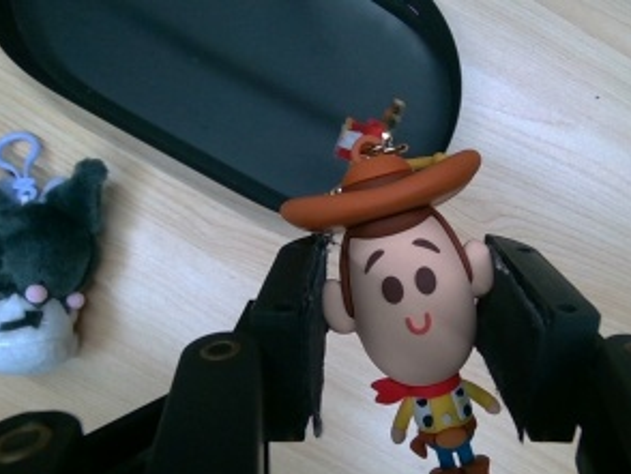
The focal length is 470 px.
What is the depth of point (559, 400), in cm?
7.8
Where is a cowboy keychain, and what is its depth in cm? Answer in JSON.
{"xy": [413, 282], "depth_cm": 8.9}
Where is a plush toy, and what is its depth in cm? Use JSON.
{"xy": [26, 245], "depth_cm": 25.6}
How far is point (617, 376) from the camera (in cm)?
6.5
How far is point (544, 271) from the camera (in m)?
0.09
